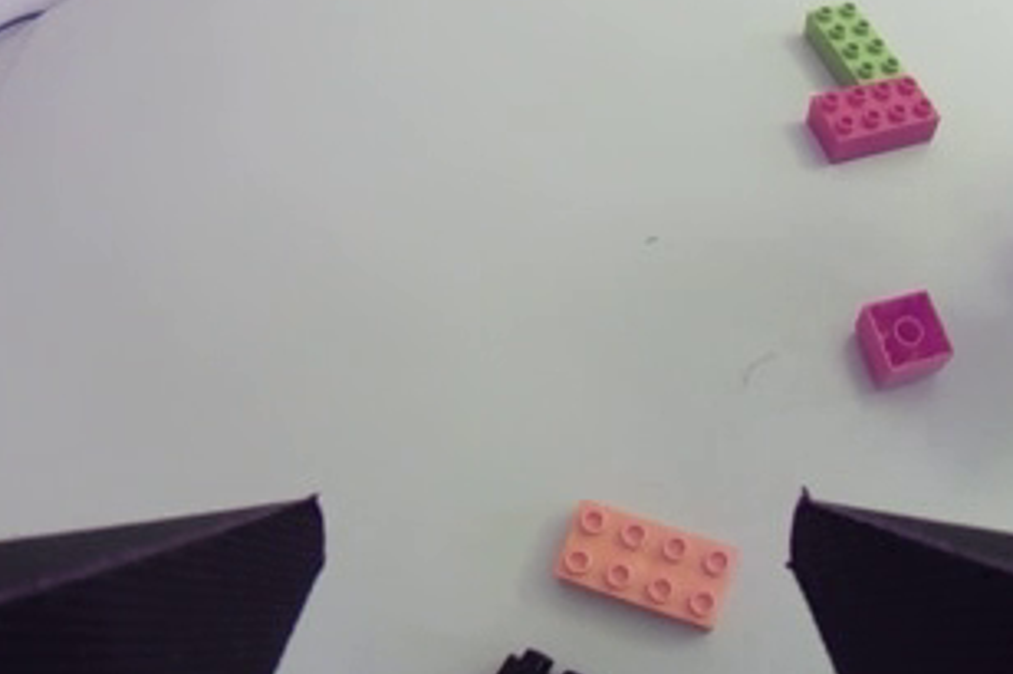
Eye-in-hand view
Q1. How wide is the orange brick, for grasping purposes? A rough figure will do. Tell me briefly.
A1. The orange brick: about 3 cm.

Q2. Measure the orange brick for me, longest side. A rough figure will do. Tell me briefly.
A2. Around 6 cm long.

